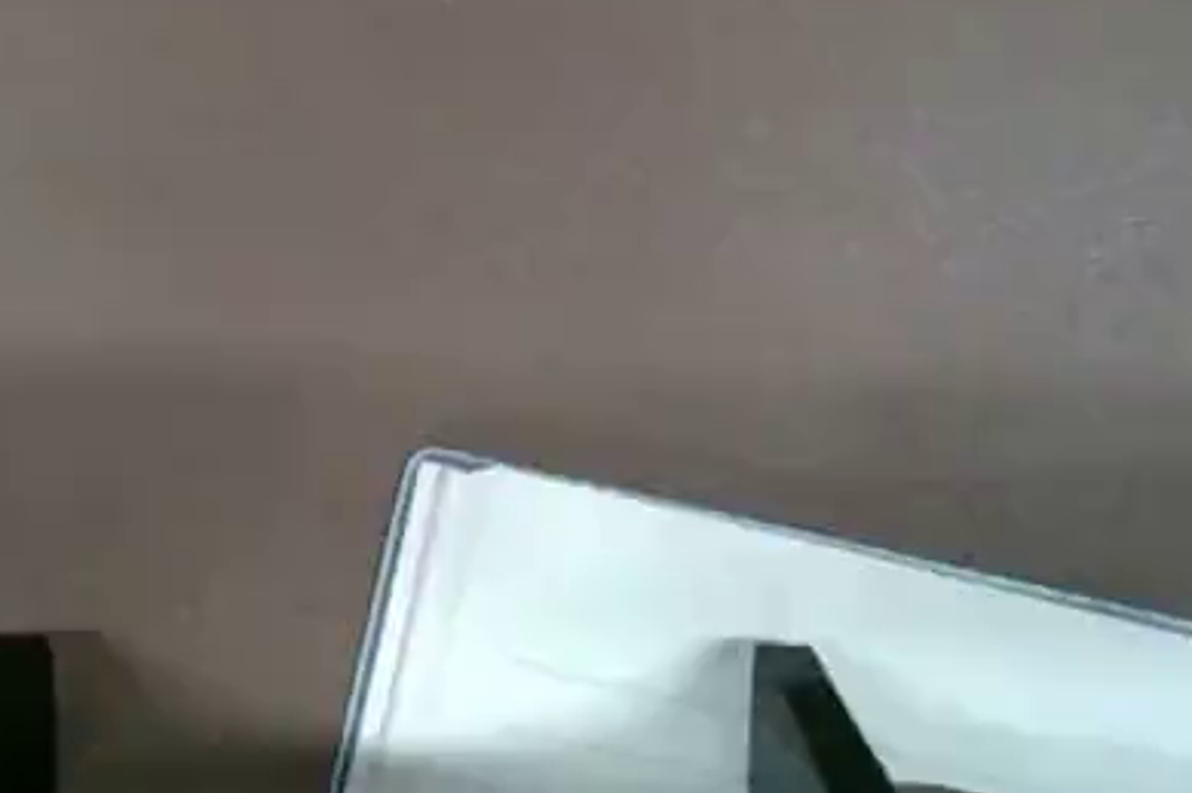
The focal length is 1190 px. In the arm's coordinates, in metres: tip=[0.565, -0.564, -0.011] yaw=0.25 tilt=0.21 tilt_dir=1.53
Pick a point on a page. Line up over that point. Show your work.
Page: pixel (589, 681)
Going straight down, the gripper lands at: (408, 656)
Gap right in the picture ~ 0.022 m
Gap up in the picture ~ 0.001 m
Picture right, in the arm's axes = (cos(yaw), sin(yaw)) = (cos(0.25), sin(0.25)) = (0.969, 0.247)
Picture up, in the arm's axes = (-sin(yaw), cos(yaw)) = (-0.247, 0.969)
Move = gap right * picture right + gap up * picture up = 0.022 * (0.969, 0.247) + 0.001 * (-0.247, 0.969) = (0.021, 0.006) m
Goal = tip + move = (0.565, -0.564) + (0.021, 0.006) = (0.586, -0.558) m
Length of the move = sqrt(0.021**2 + 0.006**2) = 0.022 m
Lined up to begin with (within 0.02 m)? 0.022 >= 0.02, so no
